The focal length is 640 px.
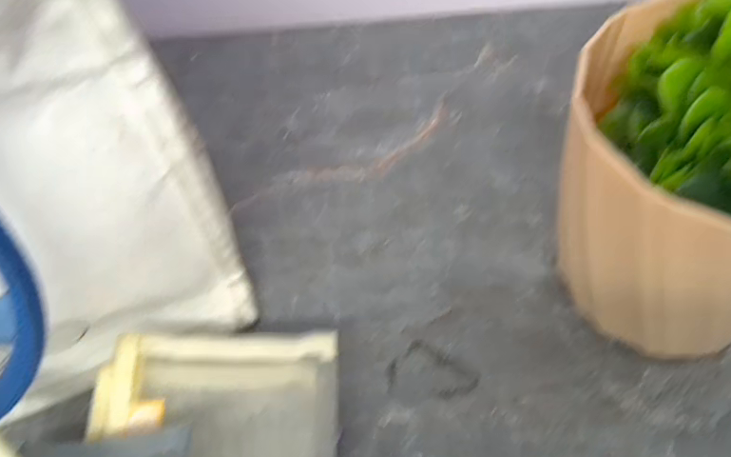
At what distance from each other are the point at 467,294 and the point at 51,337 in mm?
223

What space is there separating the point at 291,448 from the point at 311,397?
0.087 ft

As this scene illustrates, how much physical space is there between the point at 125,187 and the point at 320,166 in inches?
6.97

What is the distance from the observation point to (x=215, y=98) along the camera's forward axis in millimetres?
472

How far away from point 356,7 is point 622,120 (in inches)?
9.78

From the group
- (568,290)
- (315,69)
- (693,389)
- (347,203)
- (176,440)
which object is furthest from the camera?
(315,69)

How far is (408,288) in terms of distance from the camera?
37.1 cm

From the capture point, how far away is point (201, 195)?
298 millimetres

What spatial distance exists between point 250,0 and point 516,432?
0.34 metres

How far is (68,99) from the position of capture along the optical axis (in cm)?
23.4

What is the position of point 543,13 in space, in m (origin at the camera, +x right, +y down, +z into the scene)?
(0.121, -0.137, 0.479)

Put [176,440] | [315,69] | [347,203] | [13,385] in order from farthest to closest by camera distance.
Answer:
1. [315,69]
2. [347,203]
3. [176,440]
4. [13,385]

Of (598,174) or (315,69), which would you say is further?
(315,69)

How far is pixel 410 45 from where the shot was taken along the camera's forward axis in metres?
0.49

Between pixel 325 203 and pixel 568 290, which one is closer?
pixel 568 290

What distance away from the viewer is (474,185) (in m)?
0.41

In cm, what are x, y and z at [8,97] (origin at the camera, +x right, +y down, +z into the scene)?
(-12.5, -4.2, 21.6)

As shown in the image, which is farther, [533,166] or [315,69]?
[315,69]

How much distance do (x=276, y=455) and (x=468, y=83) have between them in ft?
0.93

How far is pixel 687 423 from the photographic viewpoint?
0.32 meters

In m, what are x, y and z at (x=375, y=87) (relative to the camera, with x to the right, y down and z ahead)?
(0.004, -0.092, 0.469)

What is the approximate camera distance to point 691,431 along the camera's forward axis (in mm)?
313

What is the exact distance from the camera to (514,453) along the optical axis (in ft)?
1.02
